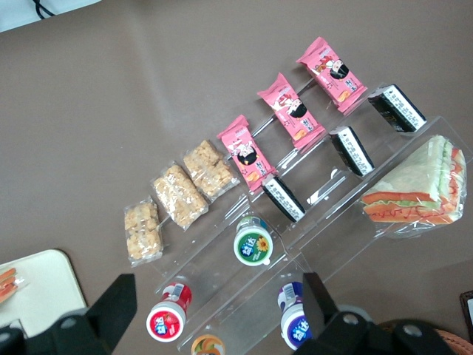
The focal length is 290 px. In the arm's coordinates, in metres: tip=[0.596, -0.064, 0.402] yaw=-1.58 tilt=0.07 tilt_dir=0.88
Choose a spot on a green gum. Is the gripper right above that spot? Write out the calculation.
Green gum: at (253, 240)
Going straight down, the gripper lands at: (247, 187)
Gap right in the picture ≈ 0.013 m
Gap up in the picture ≈ -0.056 m
Picture right, in the arm's axes = (cos(yaw), sin(yaw)) = (cos(-1.58), sin(-1.58)) = (-0.009, -1.000)
Picture up, in the arm's axes = (-sin(yaw), cos(yaw)) = (1.000, -0.009)
Move = gap right × picture right + gap up × picture up = 0.013 × (-0.009, -1.000) + (-0.056) × (1.000, -0.009) = (-0.056, -0.012) m
Target = tip + move = (0.596, -0.064) + (-0.056, -0.012) = (0.540, -0.076) m
Length of the move = √((-0.056)² + (-0.012)²) = 0.057 m
Lined up (within 0.02 m)? 0.057 ≥ 0.02, so no
